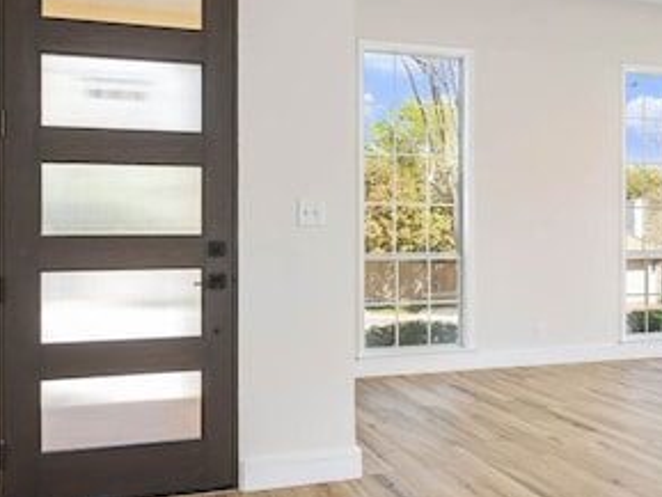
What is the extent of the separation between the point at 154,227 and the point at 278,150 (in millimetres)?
671

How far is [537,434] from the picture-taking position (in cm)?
439

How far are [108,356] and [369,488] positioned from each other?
1339 mm

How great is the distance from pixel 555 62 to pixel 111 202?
14.8 ft

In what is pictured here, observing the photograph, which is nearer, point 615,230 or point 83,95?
point 83,95

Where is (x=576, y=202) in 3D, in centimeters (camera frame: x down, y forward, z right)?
(-42, 657, 222)

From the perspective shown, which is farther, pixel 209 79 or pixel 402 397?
pixel 402 397

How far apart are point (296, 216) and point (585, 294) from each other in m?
3.92

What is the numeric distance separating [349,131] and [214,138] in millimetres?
648

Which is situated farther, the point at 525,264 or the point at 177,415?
the point at 525,264

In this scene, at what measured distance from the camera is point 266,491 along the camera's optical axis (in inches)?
141

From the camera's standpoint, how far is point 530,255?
6.46 meters

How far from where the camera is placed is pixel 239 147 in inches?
140

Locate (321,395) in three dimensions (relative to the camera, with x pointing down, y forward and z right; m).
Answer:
(0.71, 3.70, -0.03)

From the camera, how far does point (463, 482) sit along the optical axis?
3612mm

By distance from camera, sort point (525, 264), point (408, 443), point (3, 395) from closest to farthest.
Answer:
point (3, 395) < point (408, 443) < point (525, 264)

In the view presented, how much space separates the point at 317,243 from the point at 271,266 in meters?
0.25

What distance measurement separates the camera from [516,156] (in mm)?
6401

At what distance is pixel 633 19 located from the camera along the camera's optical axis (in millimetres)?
6707

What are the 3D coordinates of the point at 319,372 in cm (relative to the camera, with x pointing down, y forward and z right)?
(60, 369, -4)

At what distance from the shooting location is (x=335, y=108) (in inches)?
144

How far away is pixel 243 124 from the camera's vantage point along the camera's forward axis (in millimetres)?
3546

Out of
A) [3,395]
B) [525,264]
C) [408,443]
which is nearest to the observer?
[3,395]
